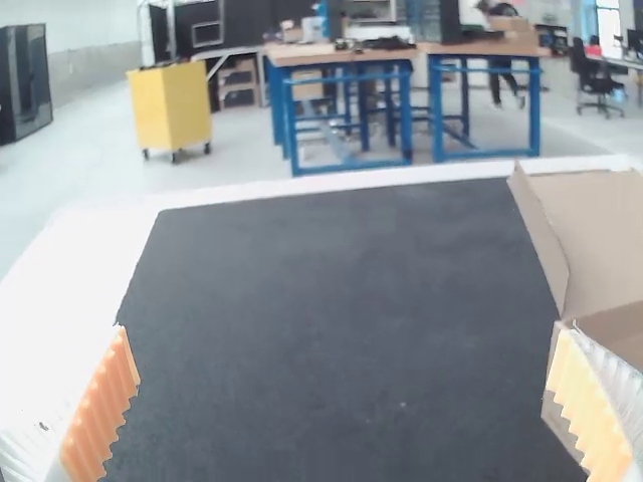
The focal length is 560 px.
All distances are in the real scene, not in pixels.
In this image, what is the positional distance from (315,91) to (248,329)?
4.697 meters

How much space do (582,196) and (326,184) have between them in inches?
26.43

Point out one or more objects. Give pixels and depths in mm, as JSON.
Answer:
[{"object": "white tabletop", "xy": [70, 261], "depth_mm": 767}]

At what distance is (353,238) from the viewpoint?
79.0 centimetres

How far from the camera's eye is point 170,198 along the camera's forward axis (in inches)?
41.13

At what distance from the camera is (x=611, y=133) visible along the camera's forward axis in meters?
5.104

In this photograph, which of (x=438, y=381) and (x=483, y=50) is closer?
(x=438, y=381)

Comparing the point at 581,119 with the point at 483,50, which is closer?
the point at 483,50

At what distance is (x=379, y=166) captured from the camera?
11.474 feet

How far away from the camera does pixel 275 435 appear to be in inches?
16.34

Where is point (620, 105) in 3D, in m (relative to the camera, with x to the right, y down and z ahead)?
(3.524, -1.867, 6.093)

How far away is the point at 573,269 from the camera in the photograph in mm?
397

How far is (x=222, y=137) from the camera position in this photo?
5631 millimetres

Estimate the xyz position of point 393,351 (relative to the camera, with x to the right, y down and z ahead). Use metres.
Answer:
(0.044, 0.096, 0.518)

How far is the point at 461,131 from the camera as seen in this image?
15.138 feet

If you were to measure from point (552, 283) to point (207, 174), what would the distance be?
4.248 metres

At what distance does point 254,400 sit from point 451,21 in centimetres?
283.3
